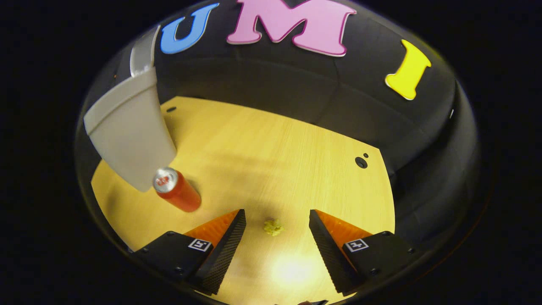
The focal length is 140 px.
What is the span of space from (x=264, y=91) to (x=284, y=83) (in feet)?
0.280

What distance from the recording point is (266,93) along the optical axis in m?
0.439

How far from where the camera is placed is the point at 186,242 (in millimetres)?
61

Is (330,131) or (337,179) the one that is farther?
(330,131)

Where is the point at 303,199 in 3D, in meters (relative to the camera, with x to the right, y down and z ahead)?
(0.066, 0.106, 0.280)

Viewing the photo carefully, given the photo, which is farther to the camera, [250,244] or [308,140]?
[308,140]

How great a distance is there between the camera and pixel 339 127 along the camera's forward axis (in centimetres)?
48.1

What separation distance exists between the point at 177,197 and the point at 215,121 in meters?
0.345

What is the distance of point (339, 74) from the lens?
0.291 metres

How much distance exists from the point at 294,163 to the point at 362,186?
0.225 m

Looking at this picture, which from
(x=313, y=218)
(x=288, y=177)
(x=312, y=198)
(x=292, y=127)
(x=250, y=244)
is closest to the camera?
(x=313, y=218)

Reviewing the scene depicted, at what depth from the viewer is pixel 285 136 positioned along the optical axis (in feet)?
1.395

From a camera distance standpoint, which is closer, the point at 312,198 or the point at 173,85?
the point at 312,198

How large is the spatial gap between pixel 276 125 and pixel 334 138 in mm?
225

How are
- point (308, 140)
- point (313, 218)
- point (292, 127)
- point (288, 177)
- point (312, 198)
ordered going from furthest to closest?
point (292, 127), point (308, 140), point (288, 177), point (312, 198), point (313, 218)

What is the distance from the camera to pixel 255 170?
31.8 centimetres

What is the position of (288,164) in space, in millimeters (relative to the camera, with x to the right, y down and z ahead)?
(38, 23, 344)

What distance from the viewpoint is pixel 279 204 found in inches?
10.41

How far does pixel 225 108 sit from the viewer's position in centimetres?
49.7

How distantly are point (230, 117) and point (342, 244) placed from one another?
498 millimetres

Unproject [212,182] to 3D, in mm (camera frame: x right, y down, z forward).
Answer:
(-136, 64, 272)

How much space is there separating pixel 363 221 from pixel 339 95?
17.02 inches

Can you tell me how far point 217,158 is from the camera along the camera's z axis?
0.322 metres
